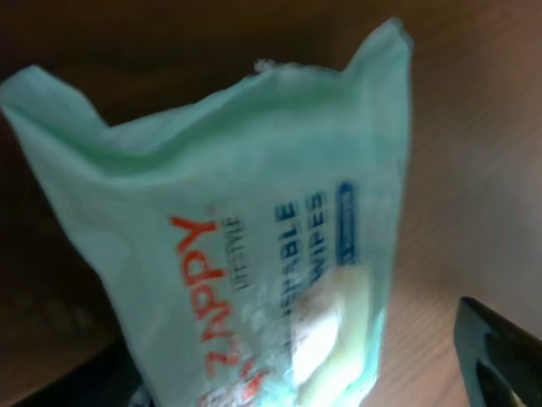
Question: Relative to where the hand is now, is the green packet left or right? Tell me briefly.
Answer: It's left for the green packet.

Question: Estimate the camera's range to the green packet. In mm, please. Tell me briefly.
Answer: Approximately 61 mm.

